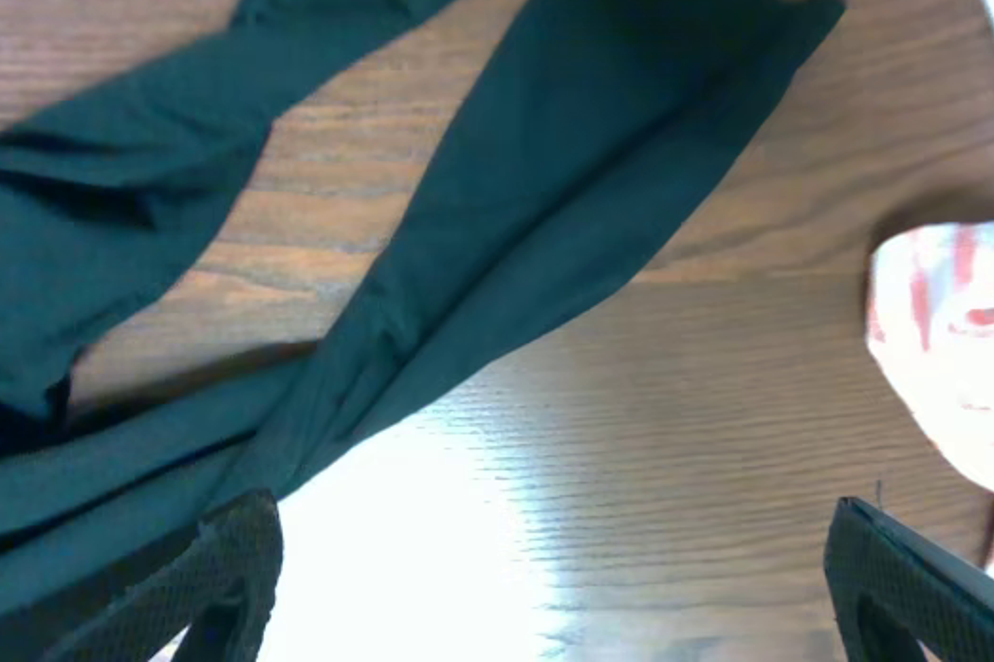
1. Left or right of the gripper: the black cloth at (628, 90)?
My answer: right.
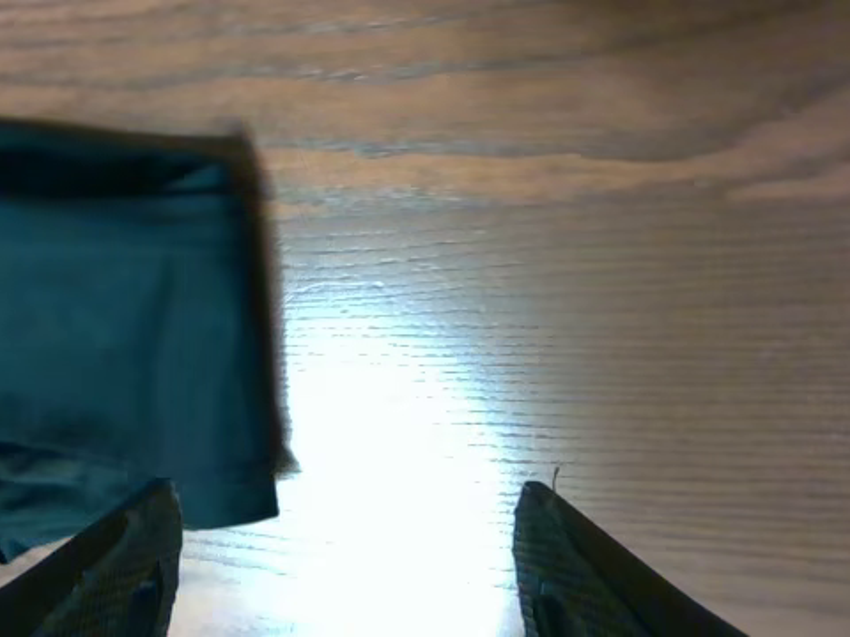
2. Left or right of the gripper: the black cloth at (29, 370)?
My answer: left.
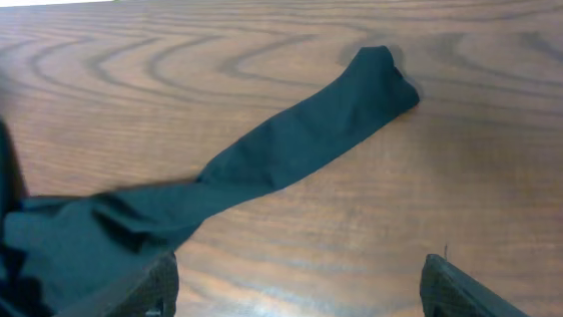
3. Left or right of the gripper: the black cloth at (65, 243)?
My answer: left.
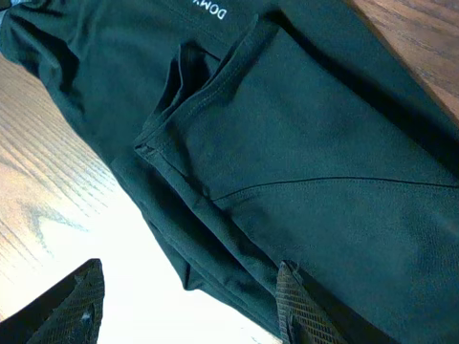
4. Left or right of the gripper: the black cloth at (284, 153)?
My answer: right.
